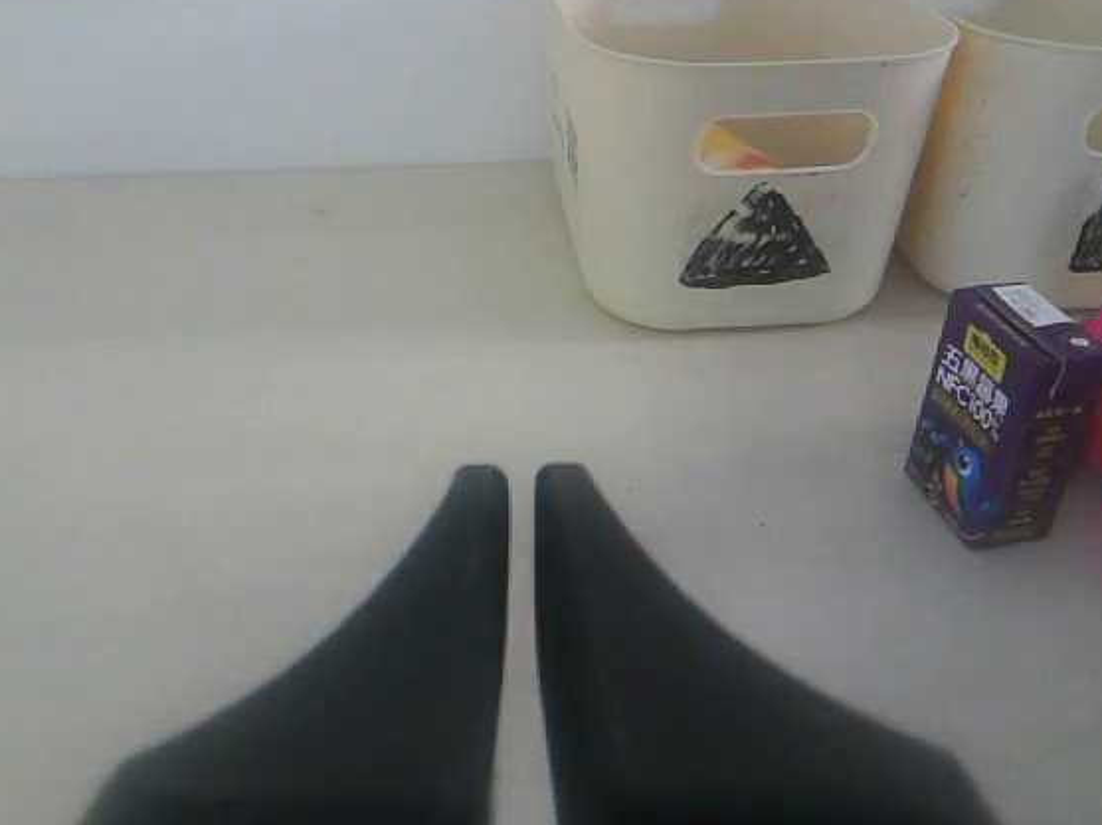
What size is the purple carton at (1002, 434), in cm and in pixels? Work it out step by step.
Physical span ≈ 9.8 cm
Endpoints: (973, 546), (1041, 294)
Span in the image = sqrt((1041 - 973)^2 + (546 - 294)^2) = 261 px
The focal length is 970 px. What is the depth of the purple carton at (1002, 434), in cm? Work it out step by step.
Distance from the camera = focal length * physical span / span in the image = 970 * 9.8 / 261 = 36.4 cm
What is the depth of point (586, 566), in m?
0.089
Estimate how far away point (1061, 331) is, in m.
0.339
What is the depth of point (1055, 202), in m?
0.468
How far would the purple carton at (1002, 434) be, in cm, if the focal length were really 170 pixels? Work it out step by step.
Distance from the camera = focal length * physical span / span in the image = 170 * 9.8 / 261 = 6.4 cm
